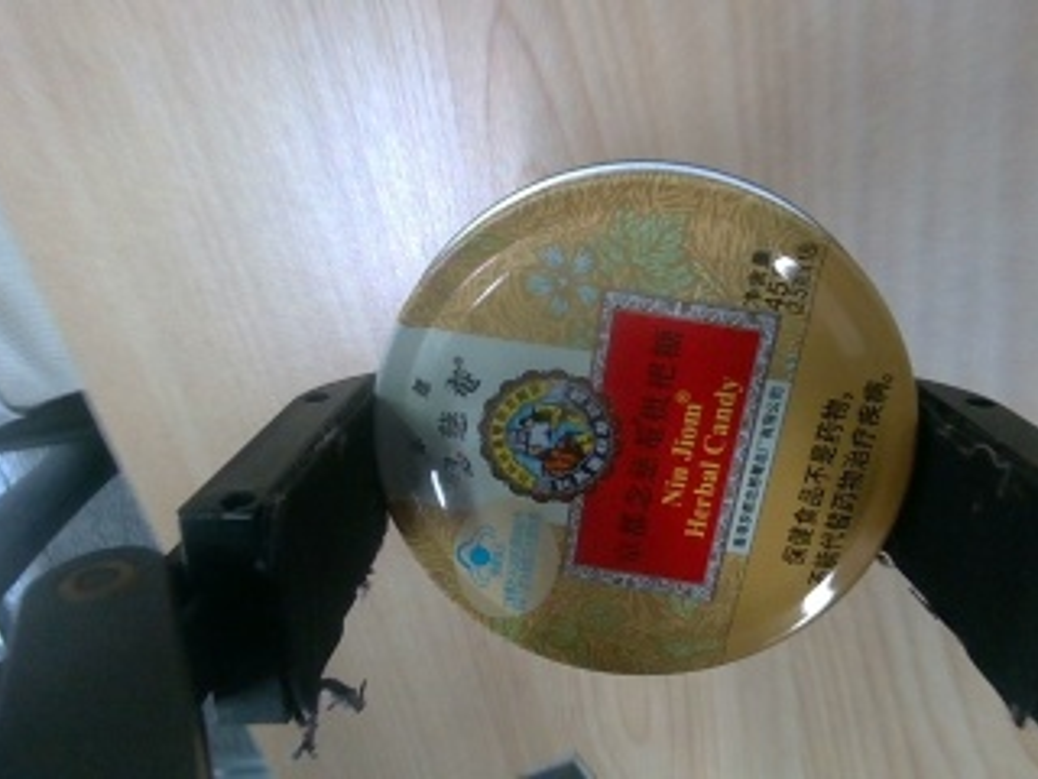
Tell me how wide the round tin is.
1: 13.4 centimeters 2: 6.6 centimeters
2
